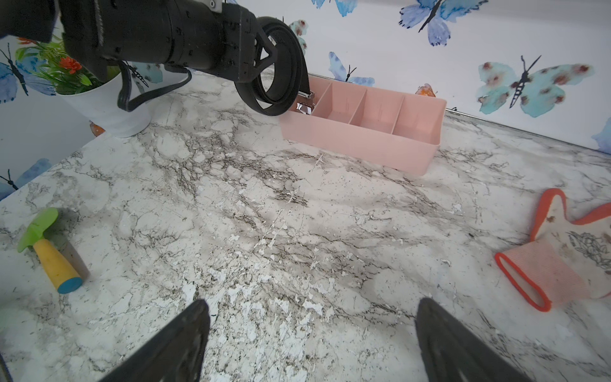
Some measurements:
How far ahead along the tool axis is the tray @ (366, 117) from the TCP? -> About 0.40 m.
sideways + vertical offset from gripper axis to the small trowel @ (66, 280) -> 0.34 m left, then 0.15 m down.
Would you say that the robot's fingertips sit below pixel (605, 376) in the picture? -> No.
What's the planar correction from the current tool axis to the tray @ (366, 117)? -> 0.12 m right, then 0.01 m up.
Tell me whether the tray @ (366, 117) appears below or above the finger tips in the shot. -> Above.
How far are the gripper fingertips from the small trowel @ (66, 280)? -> About 0.40 m.
